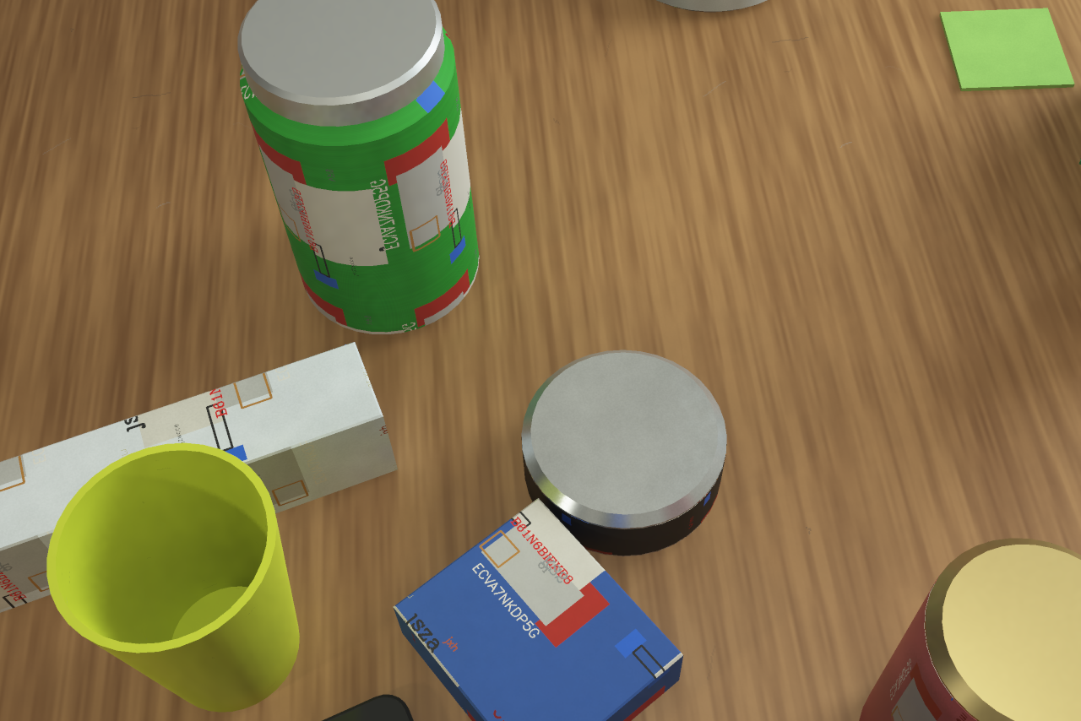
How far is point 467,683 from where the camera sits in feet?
1.501

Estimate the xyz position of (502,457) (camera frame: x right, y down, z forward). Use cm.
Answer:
(-1.7, 4.3, 54.4)

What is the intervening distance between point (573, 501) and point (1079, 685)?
0.200 meters

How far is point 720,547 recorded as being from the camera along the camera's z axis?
516 mm

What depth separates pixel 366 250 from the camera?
1.713ft

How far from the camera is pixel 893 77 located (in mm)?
663

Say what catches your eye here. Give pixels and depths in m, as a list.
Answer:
- can (624, 451): 0.503 m
- cup (180, 574): 0.490 m

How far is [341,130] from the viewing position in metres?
0.468

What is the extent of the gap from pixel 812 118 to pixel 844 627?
28.1cm

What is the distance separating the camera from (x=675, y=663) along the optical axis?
461 millimetres

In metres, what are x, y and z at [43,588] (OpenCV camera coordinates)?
(-0.205, 0.094, 0.509)

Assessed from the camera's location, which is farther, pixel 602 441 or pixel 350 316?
pixel 350 316

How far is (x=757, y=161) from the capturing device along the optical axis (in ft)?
2.078

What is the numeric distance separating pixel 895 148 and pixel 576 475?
267mm

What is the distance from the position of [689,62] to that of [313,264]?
254 mm

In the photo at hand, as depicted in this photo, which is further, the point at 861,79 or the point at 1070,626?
the point at 861,79

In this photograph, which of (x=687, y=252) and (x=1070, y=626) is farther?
(x=687, y=252)

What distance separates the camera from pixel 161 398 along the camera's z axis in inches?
22.31
